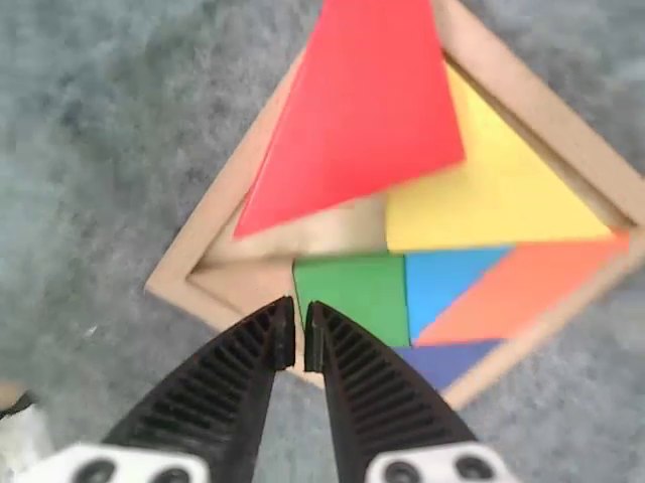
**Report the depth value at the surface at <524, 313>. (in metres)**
roughly 0.153 m

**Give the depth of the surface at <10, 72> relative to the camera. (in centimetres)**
roughly 12.7 cm

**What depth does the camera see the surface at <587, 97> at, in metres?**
roughly 0.128 m

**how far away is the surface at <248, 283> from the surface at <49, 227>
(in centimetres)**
roughly 6.7 cm

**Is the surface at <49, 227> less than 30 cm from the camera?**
yep

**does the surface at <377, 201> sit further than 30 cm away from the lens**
nope

